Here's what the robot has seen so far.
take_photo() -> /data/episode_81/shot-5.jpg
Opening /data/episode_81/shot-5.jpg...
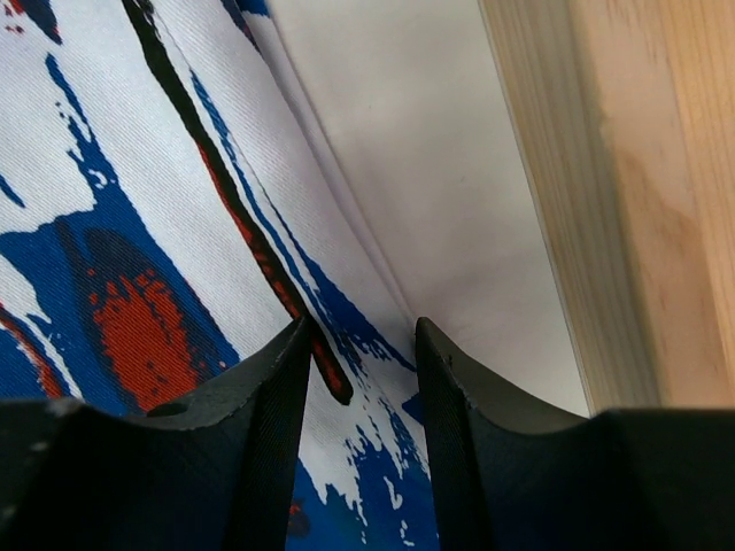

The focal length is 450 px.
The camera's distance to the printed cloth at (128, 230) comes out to 141 mm.
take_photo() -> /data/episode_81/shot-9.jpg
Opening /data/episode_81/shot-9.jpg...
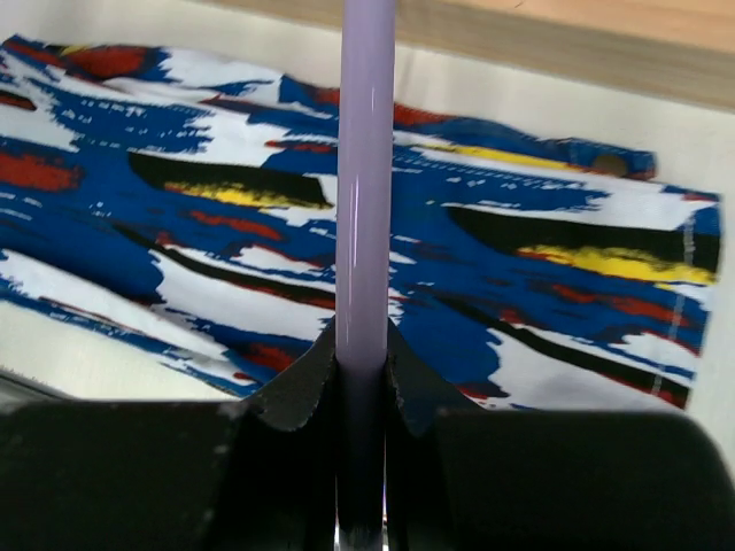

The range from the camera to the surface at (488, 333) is 243 mm.
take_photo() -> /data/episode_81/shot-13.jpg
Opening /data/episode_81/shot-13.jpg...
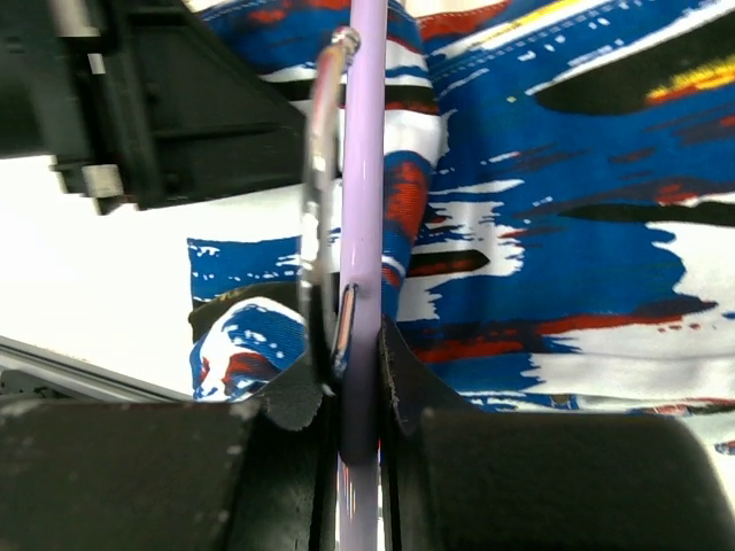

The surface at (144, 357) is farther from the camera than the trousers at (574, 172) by 178 mm.
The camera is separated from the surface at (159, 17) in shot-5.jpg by 128 mm.
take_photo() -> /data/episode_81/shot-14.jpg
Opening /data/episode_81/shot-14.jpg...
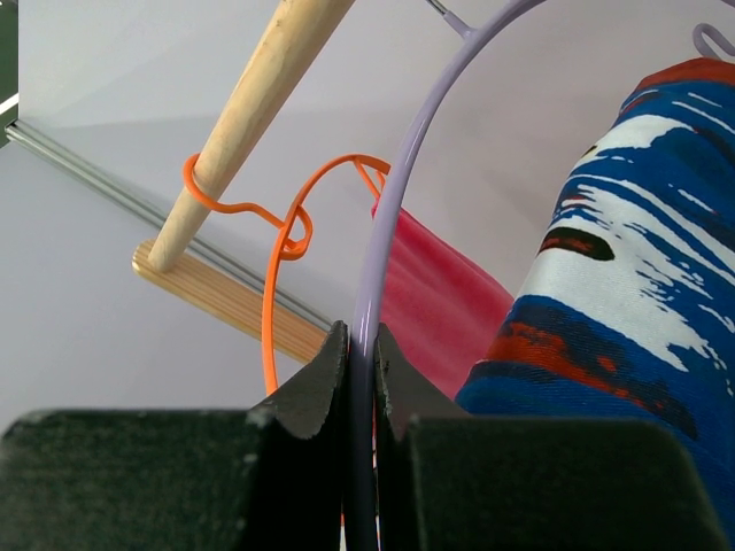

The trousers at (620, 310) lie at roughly 140 mm from the camera.
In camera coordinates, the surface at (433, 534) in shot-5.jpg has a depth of 169 mm.
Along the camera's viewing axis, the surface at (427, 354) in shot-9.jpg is 255 mm out.
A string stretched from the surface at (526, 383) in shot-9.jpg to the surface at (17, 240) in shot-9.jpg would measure 353 mm.
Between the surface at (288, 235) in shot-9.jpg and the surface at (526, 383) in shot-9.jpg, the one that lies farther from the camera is the surface at (288, 235) in shot-9.jpg.
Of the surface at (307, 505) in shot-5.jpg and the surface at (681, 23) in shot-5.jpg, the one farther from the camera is the surface at (307, 505) in shot-5.jpg.
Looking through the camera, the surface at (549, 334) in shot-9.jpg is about 230 mm away.
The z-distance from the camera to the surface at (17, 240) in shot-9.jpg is 317 mm.
